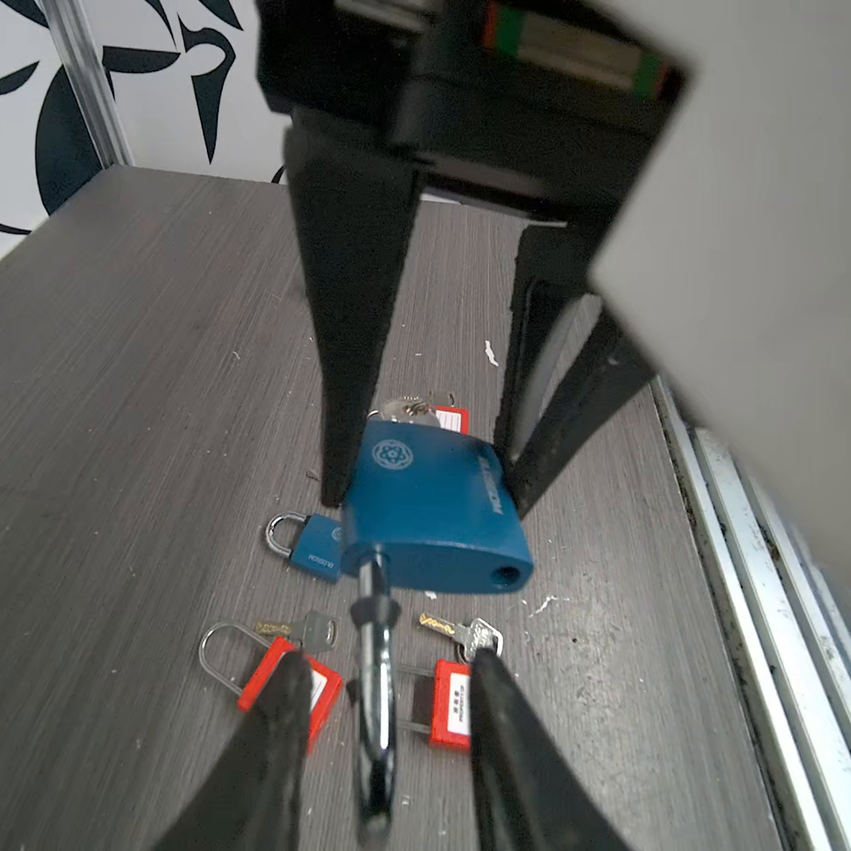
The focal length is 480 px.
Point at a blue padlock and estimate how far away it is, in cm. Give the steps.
Pixel: (427, 512)
Edge pixels: (346, 498), (518, 518)
Size in the image = sqrt((518 - 346)^2 + (518 - 498)^2) = 173 px
Real size: about 4.1 cm
Distance = focal length * real size / size in the image = 480 * 4.1 / 173 = 11.4 cm
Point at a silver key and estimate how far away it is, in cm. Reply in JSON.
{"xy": [475, 633], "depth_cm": 30.4}
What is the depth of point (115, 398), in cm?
42.0
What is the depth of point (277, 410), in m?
0.417
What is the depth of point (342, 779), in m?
0.255
